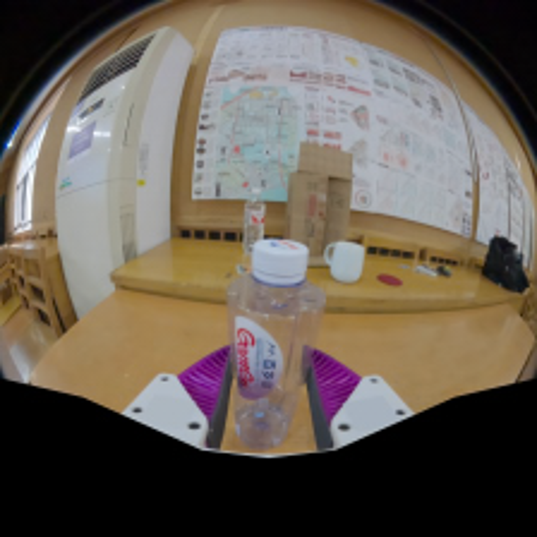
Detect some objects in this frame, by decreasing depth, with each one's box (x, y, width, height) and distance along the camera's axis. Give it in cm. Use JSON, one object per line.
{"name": "wooden chair", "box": [362, 235, 58, 26], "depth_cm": 91.1}
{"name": "cardboard box", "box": [285, 144, 67, 122], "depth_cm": 66.1}
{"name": "red round coaster", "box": [376, 273, 27, 12], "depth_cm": 59.0}
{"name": "white mug", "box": [324, 242, 40, 41], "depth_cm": 52.5}

